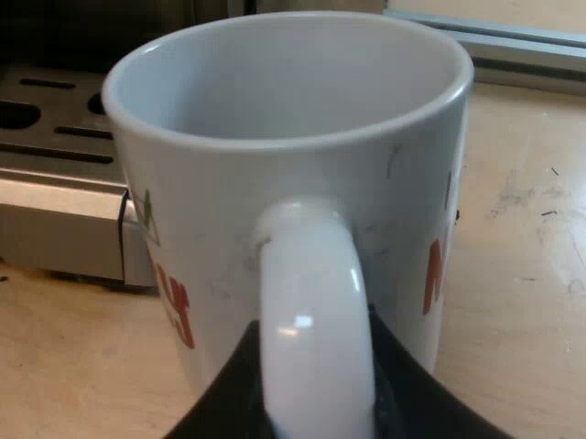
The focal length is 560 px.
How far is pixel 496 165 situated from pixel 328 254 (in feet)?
0.95

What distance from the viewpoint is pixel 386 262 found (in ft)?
0.42

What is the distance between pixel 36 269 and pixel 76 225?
60 millimetres

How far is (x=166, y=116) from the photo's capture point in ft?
0.49

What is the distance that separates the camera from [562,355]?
10.52 inches

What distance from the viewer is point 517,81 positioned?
396 mm

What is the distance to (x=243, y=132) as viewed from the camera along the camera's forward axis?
168 millimetres

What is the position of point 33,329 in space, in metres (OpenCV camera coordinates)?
(-0.126, 0.047, 0.264)

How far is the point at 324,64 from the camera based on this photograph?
16.2 centimetres

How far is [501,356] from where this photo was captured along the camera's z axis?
0.872 ft

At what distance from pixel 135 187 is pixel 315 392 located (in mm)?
68

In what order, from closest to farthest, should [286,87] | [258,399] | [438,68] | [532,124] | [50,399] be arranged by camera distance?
[258,399] → [438,68] → [286,87] → [50,399] → [532,124]

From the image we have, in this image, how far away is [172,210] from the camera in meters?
0.11

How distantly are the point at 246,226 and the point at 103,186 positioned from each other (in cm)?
15.9

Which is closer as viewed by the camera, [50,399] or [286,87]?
[286,87]

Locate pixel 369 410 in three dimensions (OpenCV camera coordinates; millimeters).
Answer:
(10, 26, 80)

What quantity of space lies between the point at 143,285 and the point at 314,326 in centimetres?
19.8

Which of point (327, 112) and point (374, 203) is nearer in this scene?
point (374, 203)

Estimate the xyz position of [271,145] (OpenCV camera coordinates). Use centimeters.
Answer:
(-0.5, -1.5, 9.8)

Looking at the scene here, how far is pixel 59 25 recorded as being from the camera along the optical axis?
31.6 centimetres

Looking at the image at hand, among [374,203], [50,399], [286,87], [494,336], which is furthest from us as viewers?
[494,336]
